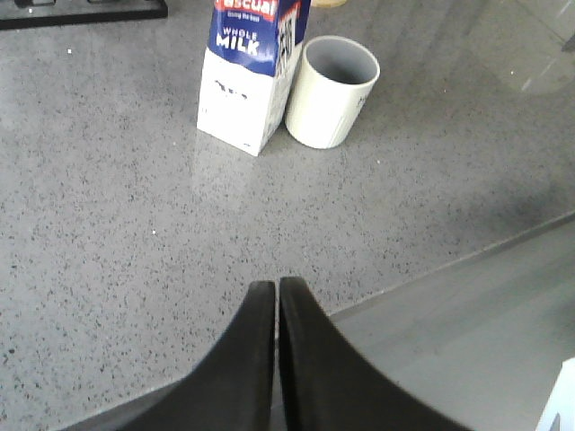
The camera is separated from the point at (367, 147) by 52.5 centimeters.
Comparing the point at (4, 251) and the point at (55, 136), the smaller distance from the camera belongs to the point at (4, 251).
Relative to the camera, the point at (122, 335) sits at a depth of 33.9 centimeters.
